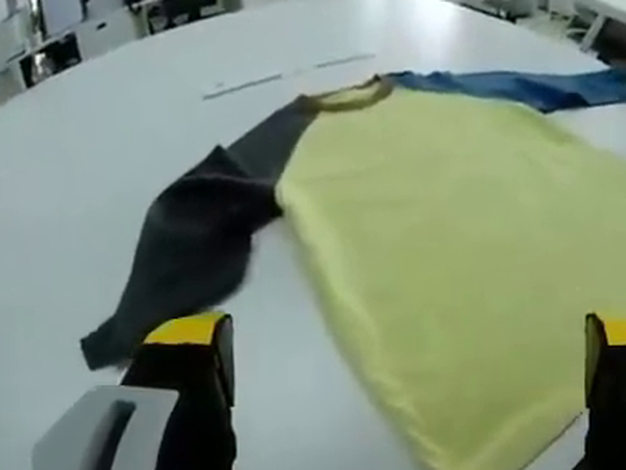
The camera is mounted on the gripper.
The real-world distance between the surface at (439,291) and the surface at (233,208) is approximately 18.1 centimeters.
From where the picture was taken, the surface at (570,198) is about 25.7 centimeters away.
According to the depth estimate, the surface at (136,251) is 29.0 centimeters from the camera.
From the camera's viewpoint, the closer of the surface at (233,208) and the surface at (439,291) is the surface at (439,291).
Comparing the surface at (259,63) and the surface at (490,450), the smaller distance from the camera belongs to the surface at (490,450).
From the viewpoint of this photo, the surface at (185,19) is 276.1 centimeters away.
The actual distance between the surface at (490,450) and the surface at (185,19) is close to 361.7 centimeters.
